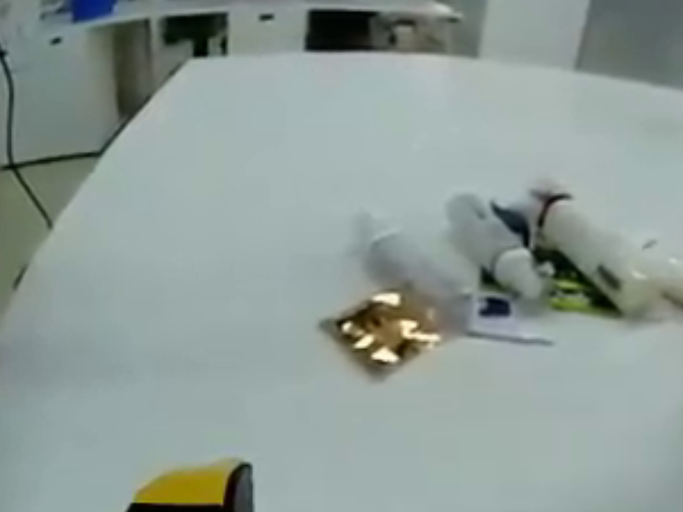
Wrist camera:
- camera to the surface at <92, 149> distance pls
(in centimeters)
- Its depth is about 248.2 centimeters.
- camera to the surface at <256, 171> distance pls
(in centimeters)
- Its depth is about 53.2 centimeters.
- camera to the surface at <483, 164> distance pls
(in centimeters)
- Its depth is about 55.7 centimeters.
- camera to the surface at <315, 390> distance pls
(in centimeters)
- Its depth is about 28.4 centimeters.
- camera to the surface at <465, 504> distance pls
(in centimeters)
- Its depth is about 21.6 centimeters.
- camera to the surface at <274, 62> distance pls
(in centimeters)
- Its depth is about 99.7 centimeters.
